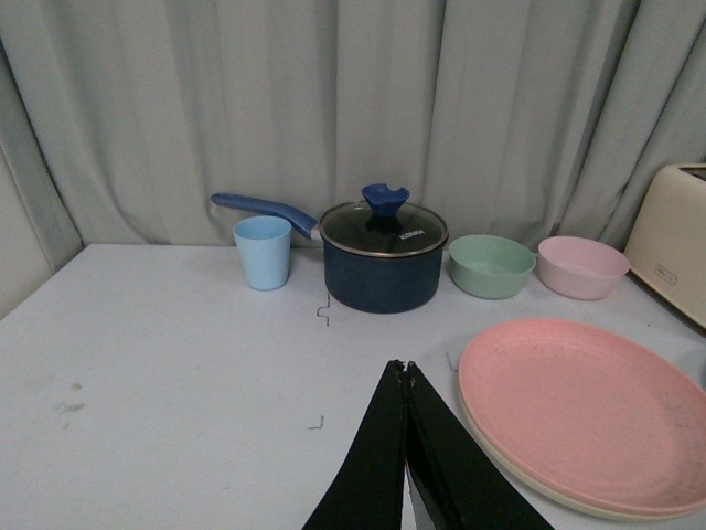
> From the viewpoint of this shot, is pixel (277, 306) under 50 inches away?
Yep.
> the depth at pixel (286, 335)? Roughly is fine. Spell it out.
Twenty-one inches.
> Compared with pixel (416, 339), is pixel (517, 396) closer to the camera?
Yep.
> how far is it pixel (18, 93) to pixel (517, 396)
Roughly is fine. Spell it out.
Twenty-eight inches.
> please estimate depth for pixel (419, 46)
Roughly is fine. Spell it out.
Twenty-one inches.
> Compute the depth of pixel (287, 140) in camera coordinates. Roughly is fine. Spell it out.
Twenty-three inches.
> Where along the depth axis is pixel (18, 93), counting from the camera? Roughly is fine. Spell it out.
Twenty-two inches.
